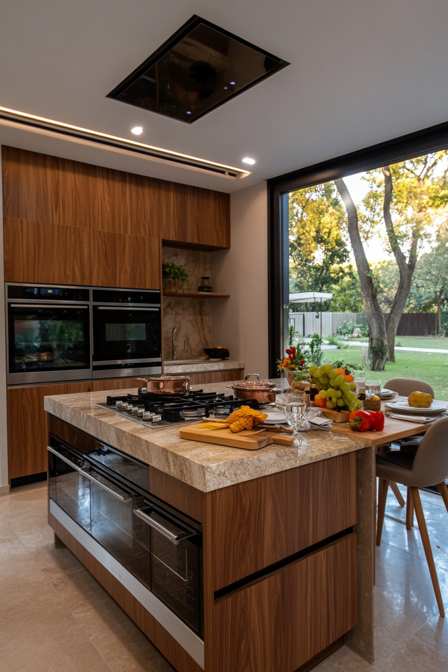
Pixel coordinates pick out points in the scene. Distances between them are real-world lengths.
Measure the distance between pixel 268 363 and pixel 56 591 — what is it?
2913 mm

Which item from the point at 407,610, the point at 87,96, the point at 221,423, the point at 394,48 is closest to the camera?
the point at 221,423

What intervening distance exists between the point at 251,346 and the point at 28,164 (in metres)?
2.60

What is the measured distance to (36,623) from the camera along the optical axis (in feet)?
6.33

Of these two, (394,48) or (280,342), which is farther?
(280,342)

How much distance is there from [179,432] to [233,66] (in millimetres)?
1973

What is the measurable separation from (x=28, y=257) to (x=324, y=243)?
2520mm

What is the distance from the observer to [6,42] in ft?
7.65

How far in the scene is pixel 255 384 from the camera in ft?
7.20

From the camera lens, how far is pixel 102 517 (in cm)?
194

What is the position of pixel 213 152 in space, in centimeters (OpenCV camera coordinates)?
(-9, -151, 386)

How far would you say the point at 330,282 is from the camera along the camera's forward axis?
417 cm

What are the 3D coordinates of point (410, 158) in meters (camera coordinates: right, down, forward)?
(1.42, -1.35, 3.52)

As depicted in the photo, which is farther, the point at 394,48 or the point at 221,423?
the point at 394,48

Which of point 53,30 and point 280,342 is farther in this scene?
point 280,342

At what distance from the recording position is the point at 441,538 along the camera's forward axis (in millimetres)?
2617

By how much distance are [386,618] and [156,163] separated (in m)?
3.63

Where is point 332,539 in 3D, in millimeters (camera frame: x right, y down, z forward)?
(386, 723, 1626)

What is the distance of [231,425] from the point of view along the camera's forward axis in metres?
1.52

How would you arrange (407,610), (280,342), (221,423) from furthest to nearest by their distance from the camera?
1. (280,342)
2. (407,610)
3. (221,423)

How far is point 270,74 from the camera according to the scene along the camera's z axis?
2.57 m

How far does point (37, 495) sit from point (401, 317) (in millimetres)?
3137

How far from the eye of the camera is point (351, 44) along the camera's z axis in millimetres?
2356
